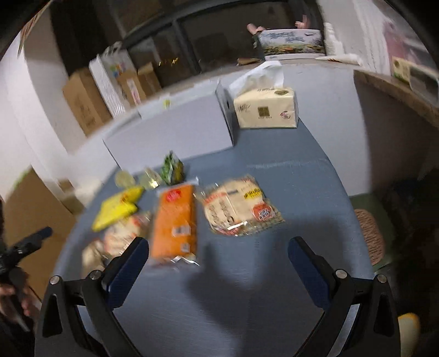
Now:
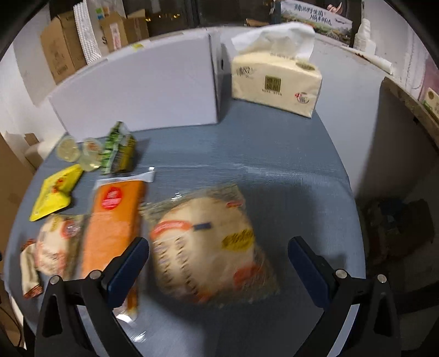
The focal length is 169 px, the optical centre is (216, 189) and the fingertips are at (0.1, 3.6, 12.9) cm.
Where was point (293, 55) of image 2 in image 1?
[272, 86]
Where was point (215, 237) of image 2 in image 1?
[240, 195]
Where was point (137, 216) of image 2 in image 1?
[192, 201]
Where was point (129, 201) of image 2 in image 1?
[186, 195]
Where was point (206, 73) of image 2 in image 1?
[219, 114]
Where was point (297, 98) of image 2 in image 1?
[282, 116]
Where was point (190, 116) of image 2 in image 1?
[214, 144]
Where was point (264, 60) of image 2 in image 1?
[254, 96]
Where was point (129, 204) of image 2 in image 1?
[187, 196]
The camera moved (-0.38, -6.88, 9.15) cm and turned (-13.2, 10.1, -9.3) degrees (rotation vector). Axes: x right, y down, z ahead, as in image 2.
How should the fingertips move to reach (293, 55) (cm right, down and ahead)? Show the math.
Same point in image 1: (272, 86)
Lens distortion: too large to triangulate
Depth ≈ 17.0 cm
Right of the camera ≈ 11.4 cm
Down from the camera ≈ -19.8 cm
Offset = (right, down, depth) - fingertips = (11.4, -19.8, 17.0) - (0.1, 3.6, 12.9) = (11.3, -23.4, 4.1) cm
Between the fingers? no
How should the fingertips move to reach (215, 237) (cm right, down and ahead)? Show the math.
Same point in image 1: (240, 195)
Lens distortion: small
With the camera's turn undone = (240, 195) rotated by (13.2, -10.1, 9.3) degrees = (212, 157)
Parallax in y = 157 - 237 = -80 px
Pixels from centre = 157 - 189 = -32 px
Depth = (focal length × move down - pixels from centre × move ahead) / parallax = (169 × (-6.88) - (-32) × 9.15) / (-80) = (-1162.72 - (-292.8)) / (-80) = -869.92 / (-80) = 10.9 cm
Right of the camera = (x - centre x) × depth / focal length = (215 - 216) × 10.9 / 169 = -0.1 cm
Down from the camera = (y - centre y) × depth / focal length = (237 - 189) × 10.9 / 169 = 3.1 cm
Offset = (right, down, depth) - fingertips = (-0.1, 3.1, 10.9) - (0.1, 3.6, 12.9) = (-0.2, -0.5, -2.0) cm
Between the fingers? maybe
